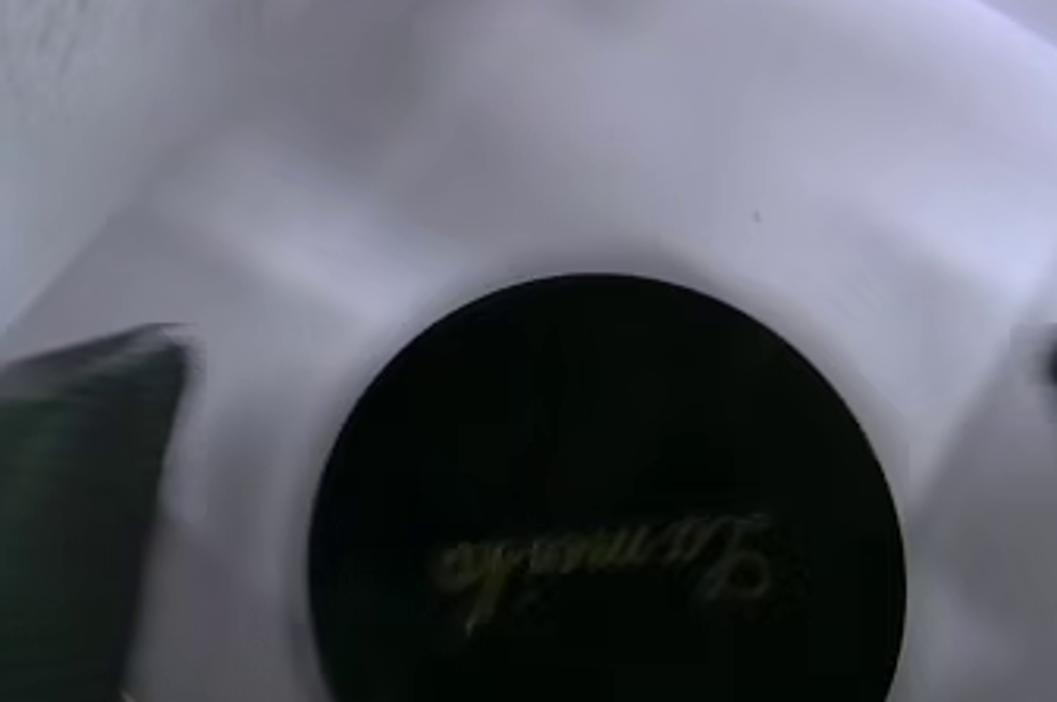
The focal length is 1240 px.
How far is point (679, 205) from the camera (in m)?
0.149
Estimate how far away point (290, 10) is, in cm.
10.3
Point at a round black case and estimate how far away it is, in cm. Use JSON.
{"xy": [606, 575], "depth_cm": 10.6}
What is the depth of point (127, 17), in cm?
8.6
